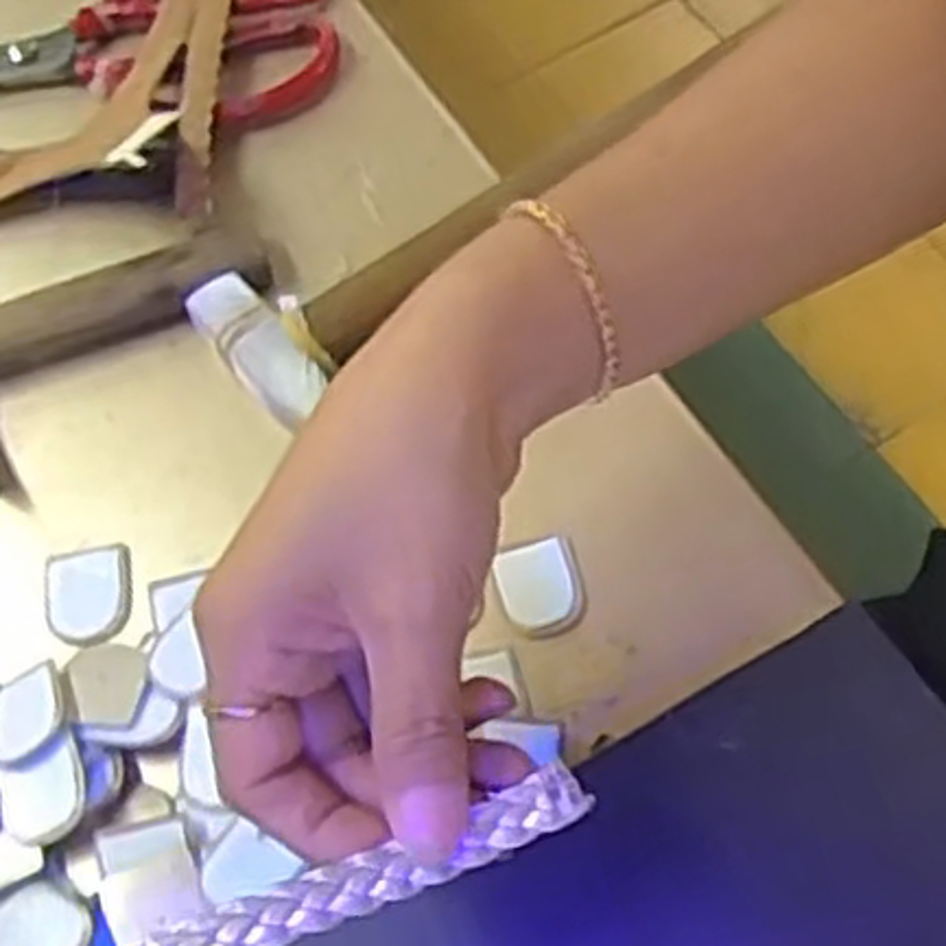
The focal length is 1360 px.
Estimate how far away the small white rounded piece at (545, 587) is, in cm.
43.4
